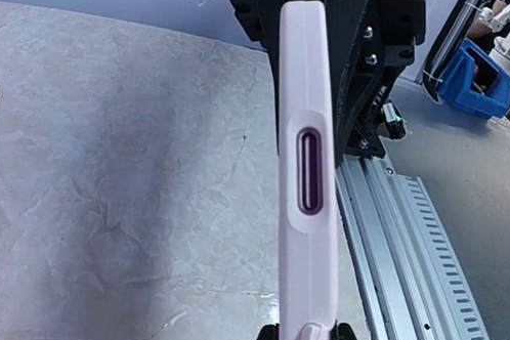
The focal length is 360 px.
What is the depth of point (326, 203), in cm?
7.3
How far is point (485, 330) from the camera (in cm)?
29.8
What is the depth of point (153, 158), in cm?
31.9
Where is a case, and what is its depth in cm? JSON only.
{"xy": [304, 252], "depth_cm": 7.0}
